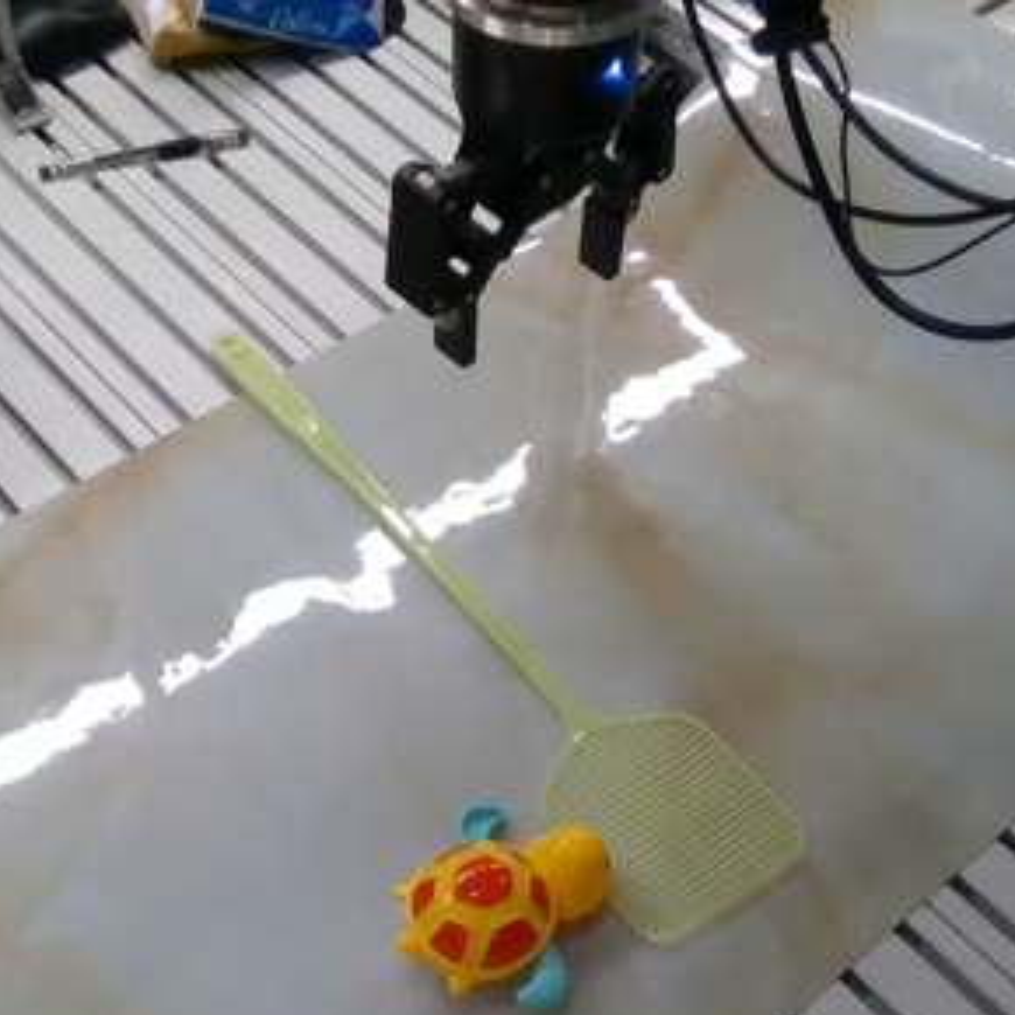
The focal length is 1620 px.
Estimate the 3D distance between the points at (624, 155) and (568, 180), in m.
0.058
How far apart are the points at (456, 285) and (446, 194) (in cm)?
5.2
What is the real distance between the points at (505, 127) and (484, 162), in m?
0.019
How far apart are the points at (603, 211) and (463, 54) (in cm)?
13.2
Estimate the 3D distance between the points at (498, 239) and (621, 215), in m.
0.088
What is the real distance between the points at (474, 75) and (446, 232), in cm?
6.1
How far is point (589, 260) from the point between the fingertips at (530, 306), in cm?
4.2
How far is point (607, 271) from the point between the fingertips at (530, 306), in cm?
4.3
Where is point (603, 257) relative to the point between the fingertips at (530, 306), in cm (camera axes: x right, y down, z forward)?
3.4, -2.5, 0.9
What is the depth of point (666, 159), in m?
0.724
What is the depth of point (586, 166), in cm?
67.5
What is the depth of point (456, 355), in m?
0.721
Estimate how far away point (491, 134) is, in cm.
63.7
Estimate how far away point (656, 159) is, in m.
0.720
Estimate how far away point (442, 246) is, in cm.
65.4
